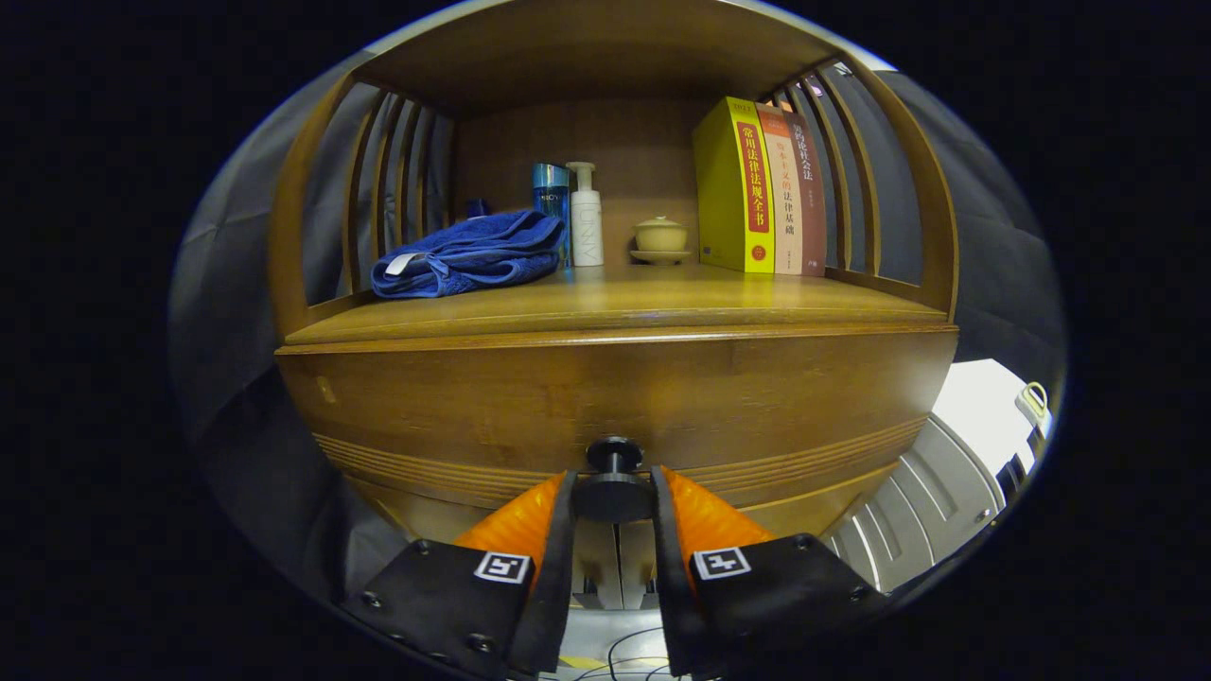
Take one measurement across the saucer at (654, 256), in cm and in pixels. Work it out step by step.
True size ≈ 7.5 cm
Edge pixels: (634, 256), (688, 258)
Apparent size = √((688 - 634)² + (258 - 256)²) = 54 px
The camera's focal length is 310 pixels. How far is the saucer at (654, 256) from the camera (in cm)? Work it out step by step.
Distance = focal length · true size / apparent size = 310 · 7.5 / 54 = 43.1 cm
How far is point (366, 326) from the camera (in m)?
0.150
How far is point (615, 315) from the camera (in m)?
0.142
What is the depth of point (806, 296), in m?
0.176
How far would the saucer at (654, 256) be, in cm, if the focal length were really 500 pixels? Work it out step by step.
Distance = focal length · true size / apparent size = 500 · 7.5 / 54 = 69.4 cm
